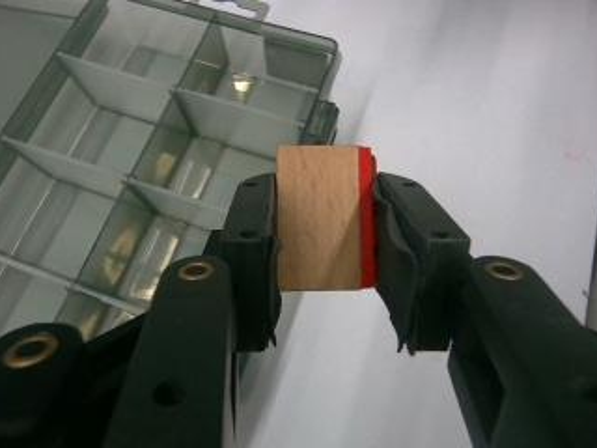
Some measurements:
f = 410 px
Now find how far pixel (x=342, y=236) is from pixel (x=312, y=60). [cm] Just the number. 14.7
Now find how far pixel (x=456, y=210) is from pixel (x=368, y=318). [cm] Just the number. 7.3
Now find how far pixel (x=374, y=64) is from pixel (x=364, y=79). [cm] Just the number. 1.2
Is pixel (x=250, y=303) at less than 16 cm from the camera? Yes
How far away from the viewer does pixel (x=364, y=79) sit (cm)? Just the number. 23.7
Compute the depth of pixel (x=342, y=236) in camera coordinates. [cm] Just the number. 9.1
